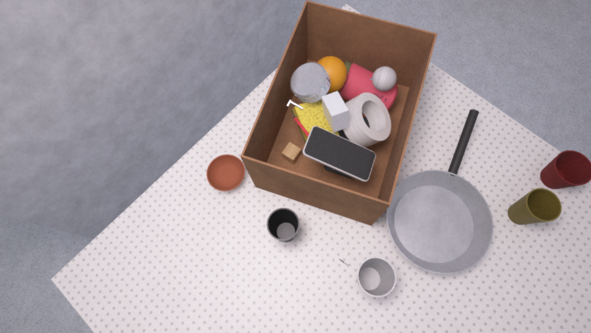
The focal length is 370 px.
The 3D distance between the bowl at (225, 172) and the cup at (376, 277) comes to 44.4 cm.
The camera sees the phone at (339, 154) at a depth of 78.5 cm.
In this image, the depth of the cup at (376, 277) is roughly 85.2 cm.
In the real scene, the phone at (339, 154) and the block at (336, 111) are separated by 9.0 cm, point to point.
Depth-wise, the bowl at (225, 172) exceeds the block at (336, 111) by 17.5 cm.
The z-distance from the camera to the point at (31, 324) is 166.9 cm.
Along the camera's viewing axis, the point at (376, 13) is 215.7 cm out.
